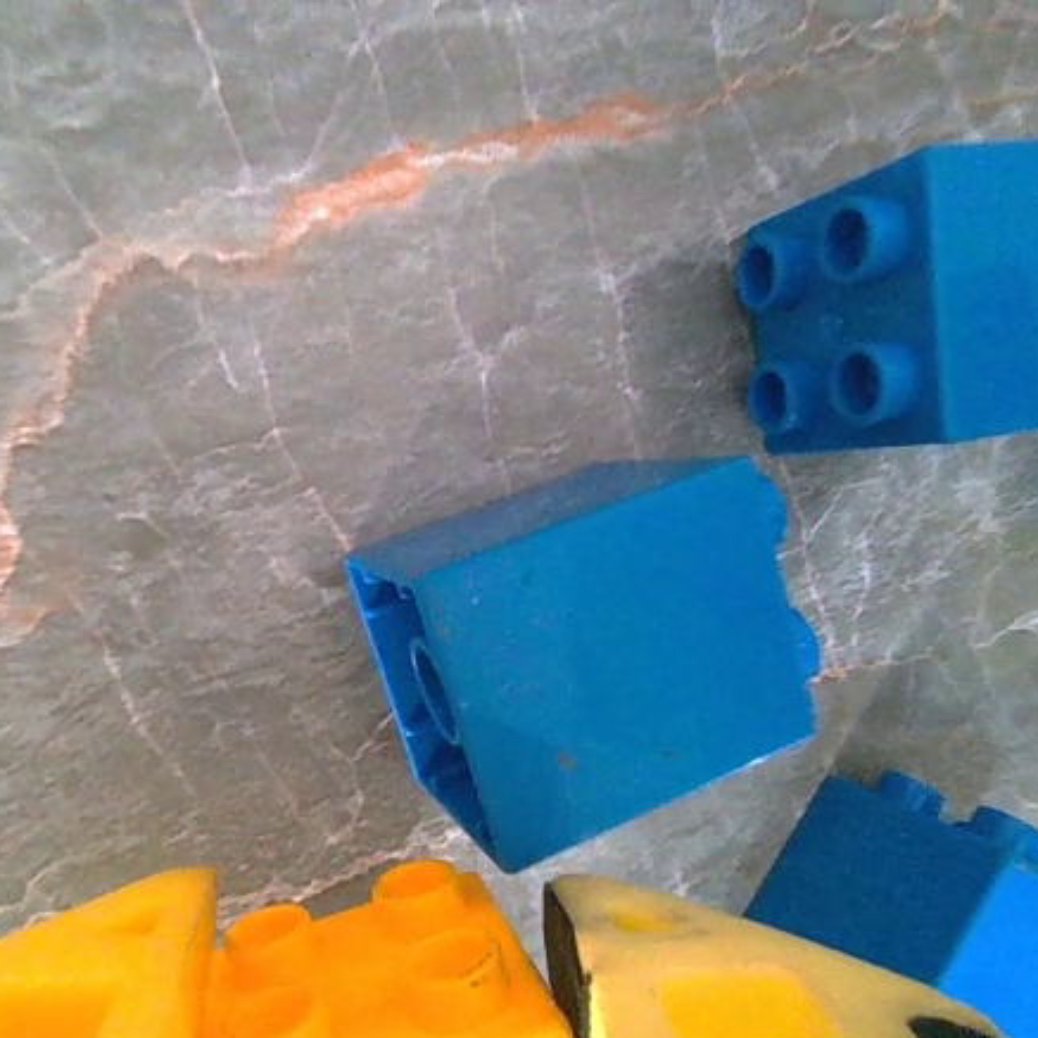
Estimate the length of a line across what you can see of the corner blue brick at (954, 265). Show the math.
Actual size ≈ 3.1 cm
Edge pixels: (945, 143), (969, 439)
Size in pixels = √((969 - 945)² + (439 - 143)²) = 297 px
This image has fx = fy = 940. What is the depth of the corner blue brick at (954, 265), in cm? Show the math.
Depth = focal length × actual size / size in pixels = 940 × 3.1 / 297 = 9.8 cm
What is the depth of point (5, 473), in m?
0.11
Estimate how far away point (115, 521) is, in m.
0.11
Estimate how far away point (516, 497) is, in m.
0.12
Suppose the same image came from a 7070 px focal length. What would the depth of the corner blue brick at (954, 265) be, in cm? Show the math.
Depth = focal length × actual size / size in pixels = 7070 × 3.1 / 297 = 73.8 cm
